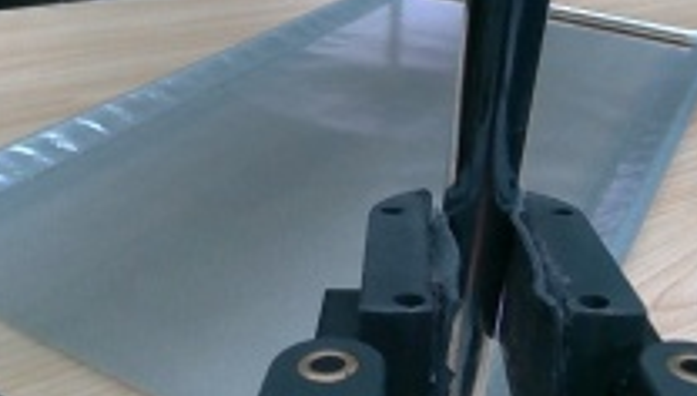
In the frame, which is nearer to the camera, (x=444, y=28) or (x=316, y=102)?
(x=316, y=102)

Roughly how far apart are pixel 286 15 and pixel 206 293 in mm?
324

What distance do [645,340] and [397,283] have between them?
0.089ft

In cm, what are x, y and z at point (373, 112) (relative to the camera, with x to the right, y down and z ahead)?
(1.5, -4.7, 40.3)

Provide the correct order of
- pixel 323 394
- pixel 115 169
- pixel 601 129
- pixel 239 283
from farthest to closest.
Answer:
pixel 601 129, pixel 115 169, pixel 239 283, pixel 323 394

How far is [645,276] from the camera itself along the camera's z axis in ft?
0.913

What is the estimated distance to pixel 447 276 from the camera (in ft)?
0.290

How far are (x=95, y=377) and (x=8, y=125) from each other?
19.7cm

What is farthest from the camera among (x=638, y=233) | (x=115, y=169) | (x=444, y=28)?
(x=444, y=28)

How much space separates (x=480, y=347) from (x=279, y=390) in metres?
0.039

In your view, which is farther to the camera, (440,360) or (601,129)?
(601,129)

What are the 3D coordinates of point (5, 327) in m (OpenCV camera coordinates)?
(-0.115, 0.044, 0.252)

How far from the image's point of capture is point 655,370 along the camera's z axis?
6.8 cm

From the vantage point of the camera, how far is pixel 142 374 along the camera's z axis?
0.234 metres

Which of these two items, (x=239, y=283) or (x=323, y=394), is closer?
(x=323, y=394)

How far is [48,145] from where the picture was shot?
36.1cm

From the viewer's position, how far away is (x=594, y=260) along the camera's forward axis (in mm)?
84

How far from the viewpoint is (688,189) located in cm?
33.8

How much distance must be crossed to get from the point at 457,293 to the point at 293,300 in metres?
0.181

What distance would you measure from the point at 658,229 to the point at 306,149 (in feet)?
0.554

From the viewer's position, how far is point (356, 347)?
0.074 metres

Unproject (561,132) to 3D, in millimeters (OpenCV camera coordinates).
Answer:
(115, -35, 386)

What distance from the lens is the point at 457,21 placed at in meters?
0.542
